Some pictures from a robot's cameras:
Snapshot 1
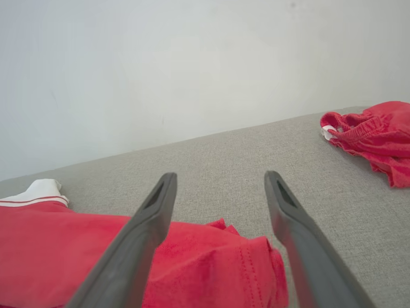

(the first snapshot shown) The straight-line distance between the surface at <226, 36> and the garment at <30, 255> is 55.5 cm.
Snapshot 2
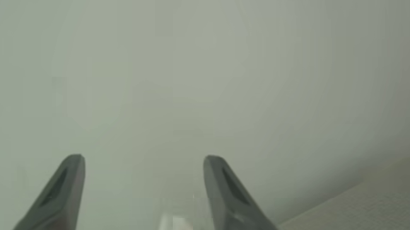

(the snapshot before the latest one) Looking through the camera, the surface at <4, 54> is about 61.2 cm away.
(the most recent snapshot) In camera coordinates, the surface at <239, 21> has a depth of 49.2 cm.
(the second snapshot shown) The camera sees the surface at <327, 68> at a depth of 60.7 cm.
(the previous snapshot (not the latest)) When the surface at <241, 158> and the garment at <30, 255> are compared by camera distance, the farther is the surface at <241, 158>.
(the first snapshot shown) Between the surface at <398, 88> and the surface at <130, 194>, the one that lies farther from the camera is the surface at <398, 88>.
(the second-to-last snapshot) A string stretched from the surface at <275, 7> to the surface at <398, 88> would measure 40.3 cm.
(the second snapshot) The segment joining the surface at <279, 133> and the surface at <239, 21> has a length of 21.1 cm.
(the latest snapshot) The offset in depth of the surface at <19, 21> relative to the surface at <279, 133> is -25.0 cm.
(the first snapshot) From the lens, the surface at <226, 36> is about 55.2 cm away.
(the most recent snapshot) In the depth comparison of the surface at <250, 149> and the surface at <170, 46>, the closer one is the surface at <170, 46>.
